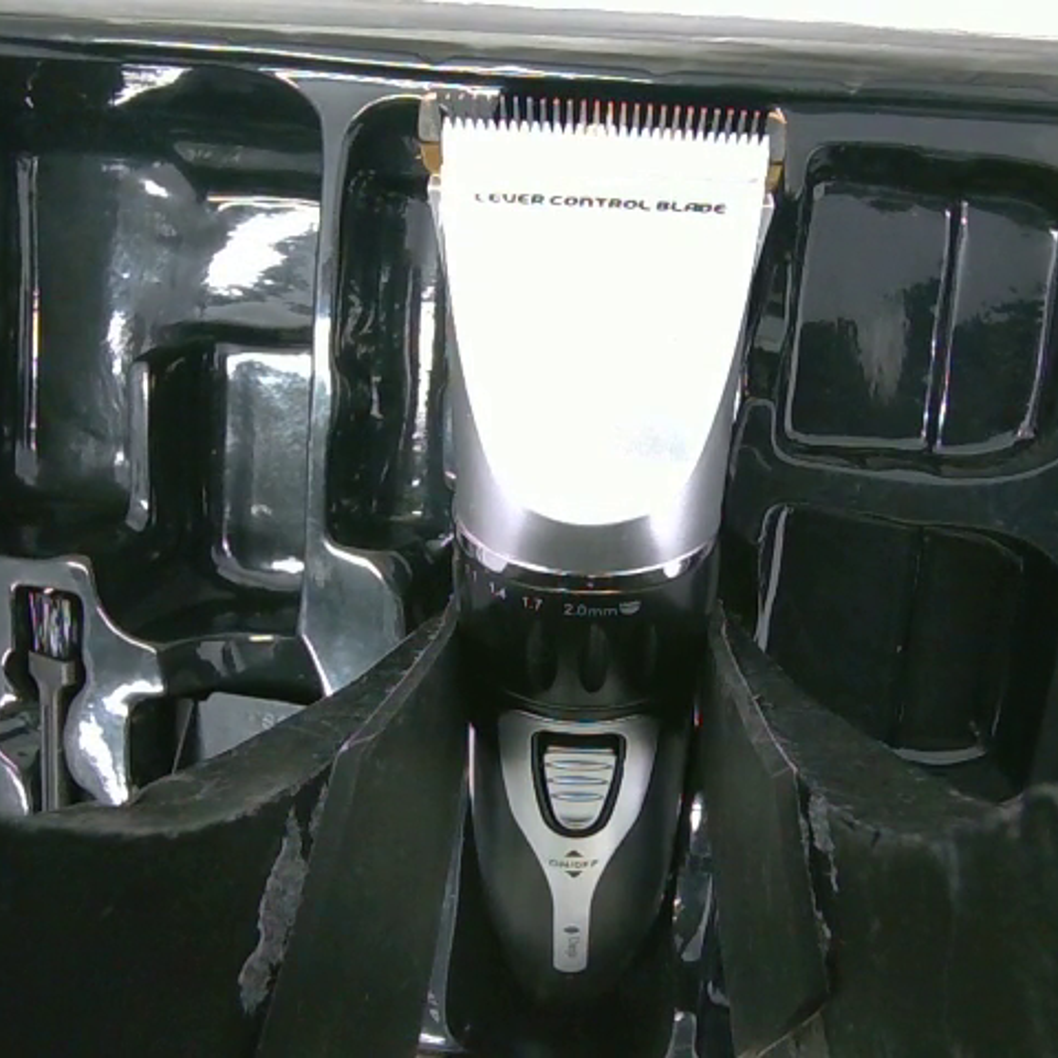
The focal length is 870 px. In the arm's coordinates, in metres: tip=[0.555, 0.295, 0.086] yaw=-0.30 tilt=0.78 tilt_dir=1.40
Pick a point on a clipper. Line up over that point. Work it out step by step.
Clipper: pixel (600, 221)
Going straight down, the gripper lands at: (583, 632)
Error right in the picture ≈ 0.009 m
Error up in the picture ≈ 0.059 m
Picture right, in the arm's axes = (cos(yaw), sin(yaw)) = (cos(-0.30), sin(-0.30)) = (0.955, -0.296)
Picture up, in the arm's axes = (-sin(yaw), cos(yaw)) = (0.296, 0.955)
Move = error right × picture right + error up × picture up = 0.009 × (0.955, -0.296) + 0.059 × (0.296, 0.955) = (0.026, 0.054) m
New position = tip + move = (0.555, 0.295) + (0.026, 0.054) = (0.581, 0.349) m
Length of the move = √(0.026² + 0.054²) = 0.060 m
Lined up before the move (within 0.02 m)? 0.060 ≥ 0.02, so no
